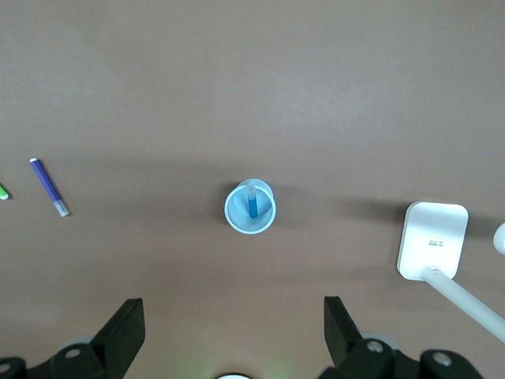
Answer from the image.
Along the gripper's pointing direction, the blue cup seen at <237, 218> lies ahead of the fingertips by 420 mm.
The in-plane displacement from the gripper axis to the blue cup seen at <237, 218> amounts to 17 mm to the left and 42 mm down.
